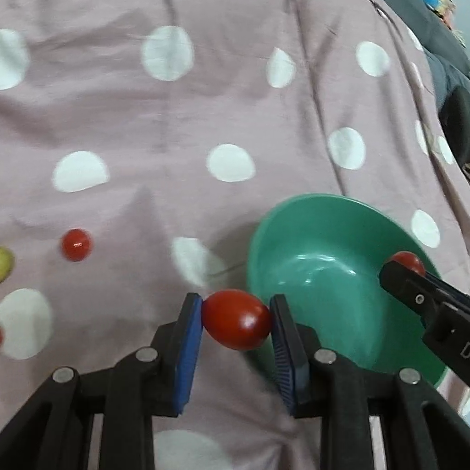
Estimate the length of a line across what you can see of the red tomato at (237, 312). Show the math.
True size ≈ 2.5 cm
Edges: (237, 289), (237, 350)
Size in the image = 350 - 289 = 61 px
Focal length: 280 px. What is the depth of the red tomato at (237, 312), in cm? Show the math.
Distance from the camera = focal length · true size / size in the image = 280 · 2.5 / 61 = 11.5 cm
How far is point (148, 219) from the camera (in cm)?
26.2
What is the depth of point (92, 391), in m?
0.063
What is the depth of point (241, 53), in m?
0.338
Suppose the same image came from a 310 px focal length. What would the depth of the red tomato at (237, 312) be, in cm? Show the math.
Distance from the camera = focal length · true size / size in the image = 310 · 2.5 / 61 = 12.7 cm
